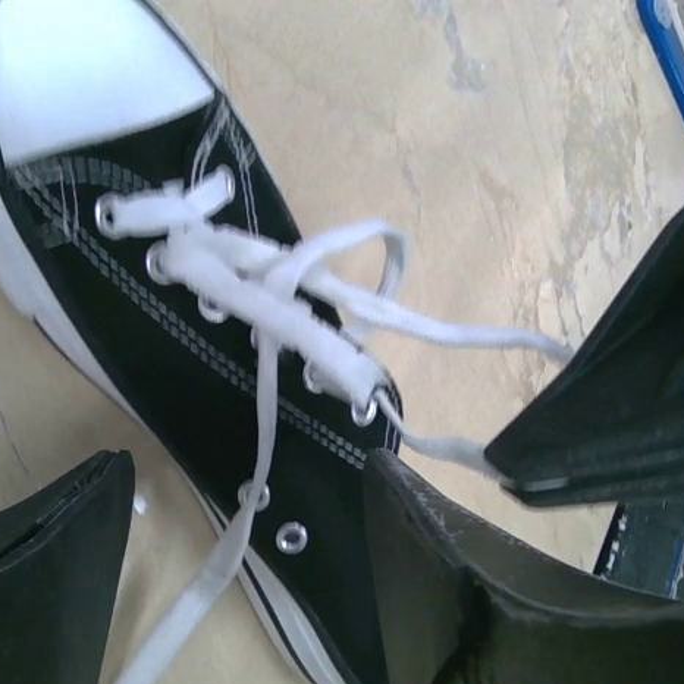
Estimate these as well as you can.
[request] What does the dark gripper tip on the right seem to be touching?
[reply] A white lace
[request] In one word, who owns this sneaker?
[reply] Unknown
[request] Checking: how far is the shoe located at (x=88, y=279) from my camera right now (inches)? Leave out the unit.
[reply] 6.1
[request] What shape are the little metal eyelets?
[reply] Round, like small rings
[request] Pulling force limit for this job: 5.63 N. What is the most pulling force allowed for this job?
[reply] 5.63 N
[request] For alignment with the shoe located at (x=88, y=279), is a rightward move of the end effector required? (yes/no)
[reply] no
